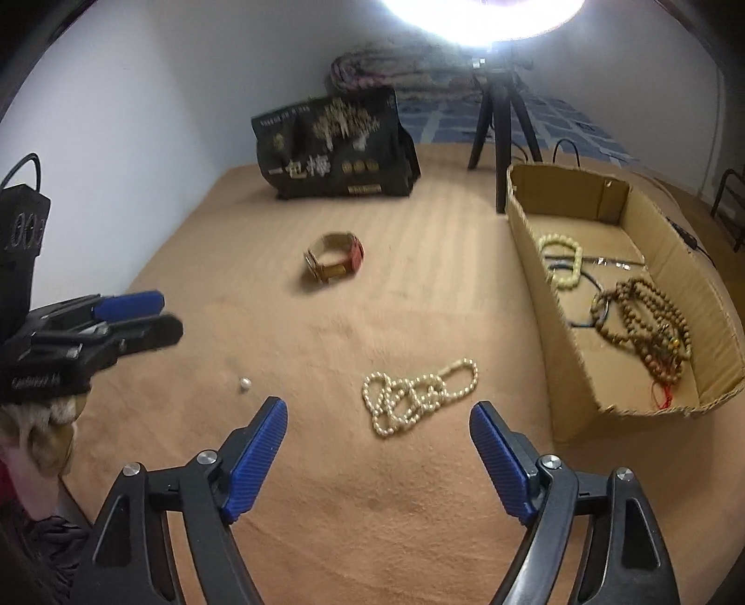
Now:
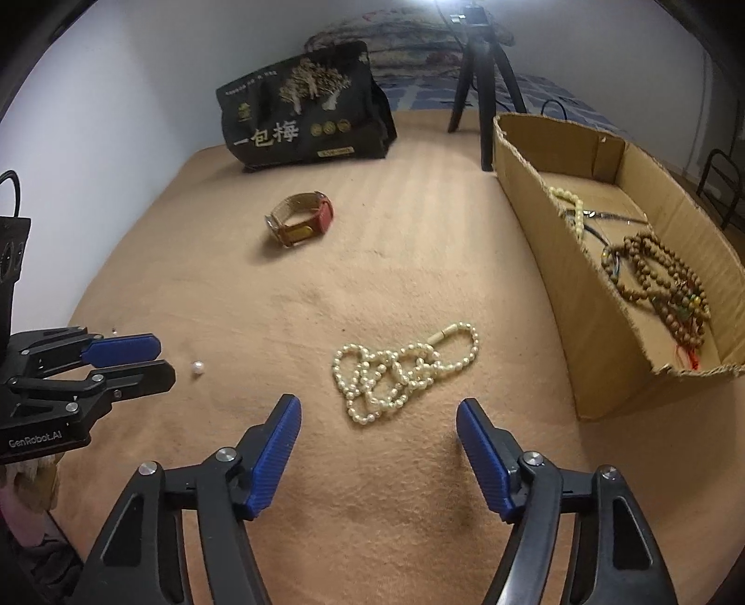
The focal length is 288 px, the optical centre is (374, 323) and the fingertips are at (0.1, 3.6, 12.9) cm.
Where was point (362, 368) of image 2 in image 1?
[385, 392]
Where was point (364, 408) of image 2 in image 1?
[386, 423]
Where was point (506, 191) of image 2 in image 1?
[514, 237]
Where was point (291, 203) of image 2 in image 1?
[326, 240]
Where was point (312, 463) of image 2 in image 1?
[343, 464]
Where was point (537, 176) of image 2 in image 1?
[534, 235]
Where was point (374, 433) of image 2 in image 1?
[392, 443]
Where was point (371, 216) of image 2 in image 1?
[396, 259]
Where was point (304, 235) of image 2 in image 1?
[337, 273]
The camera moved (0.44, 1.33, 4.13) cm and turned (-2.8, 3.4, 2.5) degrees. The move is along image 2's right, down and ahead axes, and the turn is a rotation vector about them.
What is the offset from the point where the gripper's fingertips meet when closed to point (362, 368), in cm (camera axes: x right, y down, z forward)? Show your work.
Same point in image 1: (385, 392)
Lens distortion: small
Corrected for the turn = (385, 392) rotated by (2.8, -3.4, -2.5) degrees = (371, 377)
Disparity in x = 371 - 362 = 9 px, too small to triangulate
Depth by eye ≈ 14.9 cm
Right of the camera = (x - centre x) * depth / focal length = (362 - 374) * 14.9 / 288 = -0.6 cm
Down from the camera = (y - centre y) * depth / focal length = (368 - 323) * 14.9 / 288 = 2.3 cm
From the fingertips = (right, down, depth) - fingertips = (-0.6, 2.3, 14.9) - (0.1, 3.6, 12.9) = (-0.7, -1.3, 2.0) cm
Between the fingers? no
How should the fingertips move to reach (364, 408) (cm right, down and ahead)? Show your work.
Same point in image 1: (386, 423)
Lens distortion: small
Corrected for the turn = (386, 423) rotated by (2.8, -3.4, -2.5) degrees = (373, 407)
Disparity in x = 373 - 364 = 9 px, too small to triangulate
Depth by eye ≈ 13.9 cm
Right of the camera = (x - centre x) * depth / focal length = (364 - 374) * 13.9 / 288 = -0.5 cm
Down from the camera = (y - centre y) * depth / focal length = (408 - 323) * 13.9 / 288 = 4.1 cm
From the fingertips = (right, down, depth) - fingertips = (-0.5, 4.1, 13.9) - (0.1, 3.6, 12.9) = (-0.6, 0.5, 1.0) cm
Between the fingers? maybe
